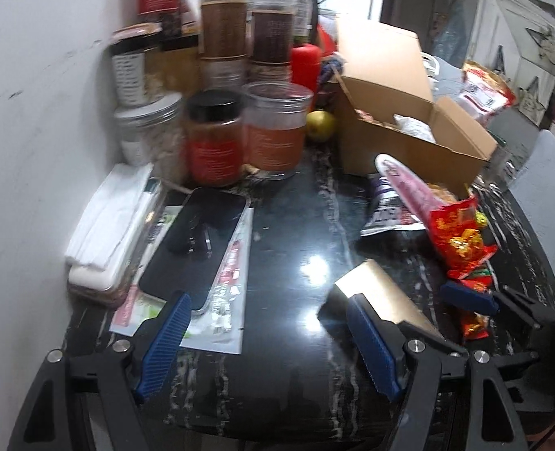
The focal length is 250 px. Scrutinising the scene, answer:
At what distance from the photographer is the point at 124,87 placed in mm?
203

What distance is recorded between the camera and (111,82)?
20.0 centimetres

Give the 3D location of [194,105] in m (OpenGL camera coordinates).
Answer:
(-0.086, 0.127, -0.233)

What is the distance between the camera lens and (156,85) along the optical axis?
229mm

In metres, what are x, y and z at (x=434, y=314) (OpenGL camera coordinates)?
(0.165, -0.091, -0.213)

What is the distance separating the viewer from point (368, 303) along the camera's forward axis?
0.341 ft

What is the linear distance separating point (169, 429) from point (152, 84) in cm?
33.0

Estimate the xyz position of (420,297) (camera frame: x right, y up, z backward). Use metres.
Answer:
(0.150, -0.074, -0.226)

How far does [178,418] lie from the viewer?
5.36 inches

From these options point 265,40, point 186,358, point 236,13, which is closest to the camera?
point 186,358

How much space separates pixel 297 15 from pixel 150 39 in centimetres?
21.3

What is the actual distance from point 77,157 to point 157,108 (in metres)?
0.098

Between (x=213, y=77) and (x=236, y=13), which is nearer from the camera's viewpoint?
(x=236, y=13)

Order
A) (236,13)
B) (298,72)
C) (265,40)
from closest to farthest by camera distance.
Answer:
(236,13) < (265,40) < (298,72)

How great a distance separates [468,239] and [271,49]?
0.334m

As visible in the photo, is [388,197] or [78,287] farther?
[388,197]

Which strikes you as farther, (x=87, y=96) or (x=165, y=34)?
(x=165, y=34)

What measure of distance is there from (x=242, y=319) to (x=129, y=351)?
13.9 centimetres

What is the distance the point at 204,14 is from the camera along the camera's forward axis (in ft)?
0.664

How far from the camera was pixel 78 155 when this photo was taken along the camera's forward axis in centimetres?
18.2

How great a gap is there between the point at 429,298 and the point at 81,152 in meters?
0.389

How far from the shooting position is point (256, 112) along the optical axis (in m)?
0.260

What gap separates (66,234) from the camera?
17.7 centimetres
